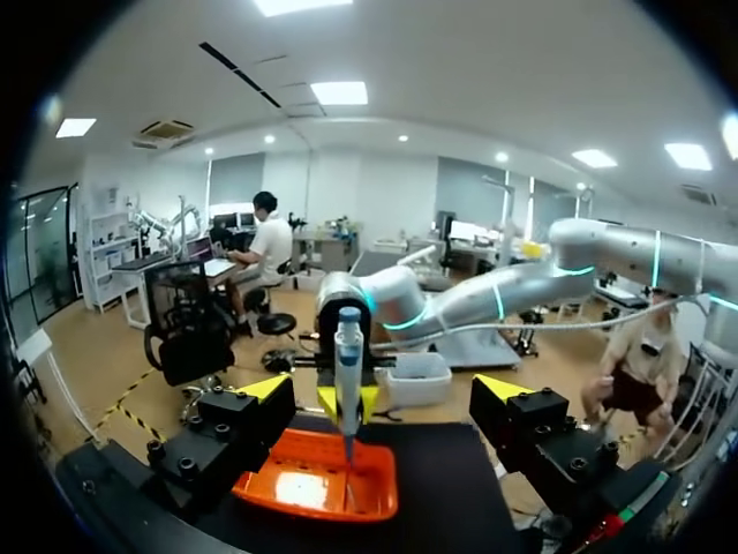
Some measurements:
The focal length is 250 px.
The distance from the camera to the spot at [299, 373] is 1.79 metres.
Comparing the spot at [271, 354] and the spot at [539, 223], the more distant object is the spot at [539, 223].
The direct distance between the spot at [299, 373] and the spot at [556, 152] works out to 4.62 metres.
